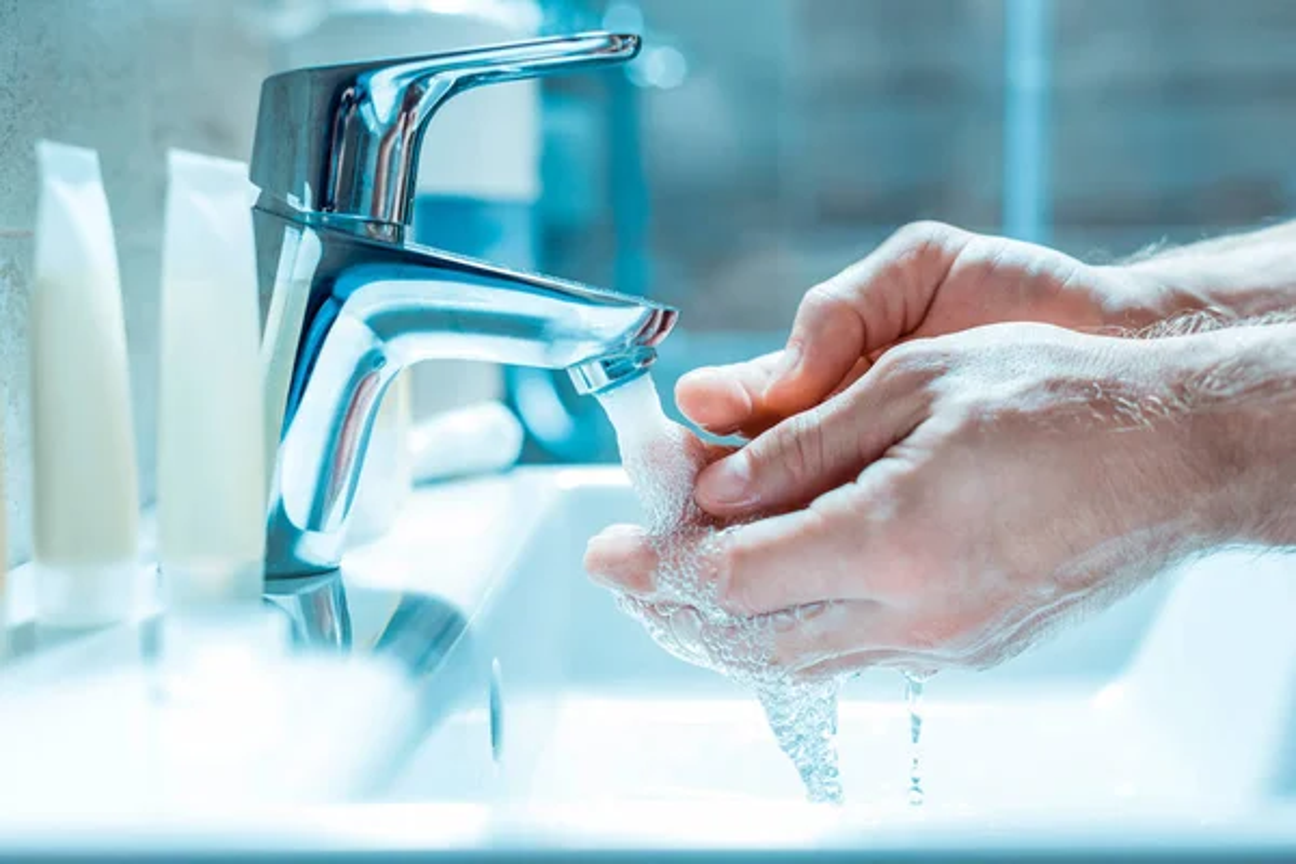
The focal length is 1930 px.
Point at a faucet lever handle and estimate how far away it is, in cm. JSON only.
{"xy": [385, 119], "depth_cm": 57.2}
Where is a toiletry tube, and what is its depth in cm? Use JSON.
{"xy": [78, 405], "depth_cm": 51.8}
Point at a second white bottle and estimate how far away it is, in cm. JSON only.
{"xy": [210, 389], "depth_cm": 50.5}
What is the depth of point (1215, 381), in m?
0.515
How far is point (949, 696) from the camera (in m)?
0.734
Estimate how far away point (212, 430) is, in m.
0.503
